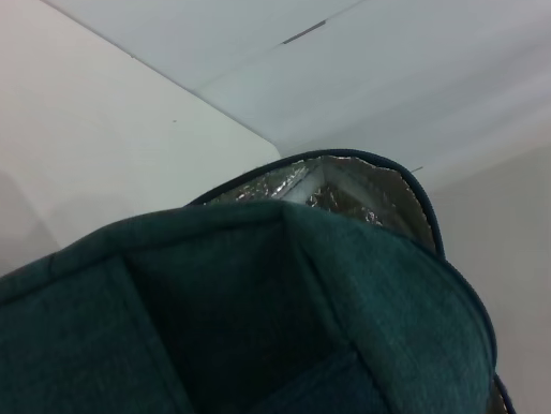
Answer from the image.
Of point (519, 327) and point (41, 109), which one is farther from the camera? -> Point (519, 327), by depth.
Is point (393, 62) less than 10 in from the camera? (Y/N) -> N.
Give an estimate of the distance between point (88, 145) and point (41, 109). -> I'd say 1.7 in.
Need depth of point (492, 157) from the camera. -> Its depth is about 54.8 in.
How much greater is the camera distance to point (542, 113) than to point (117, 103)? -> Just about 27.6 in.
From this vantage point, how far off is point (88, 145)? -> 16.3 in from the camera.
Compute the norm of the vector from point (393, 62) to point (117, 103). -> Estimated: 13.7 in.
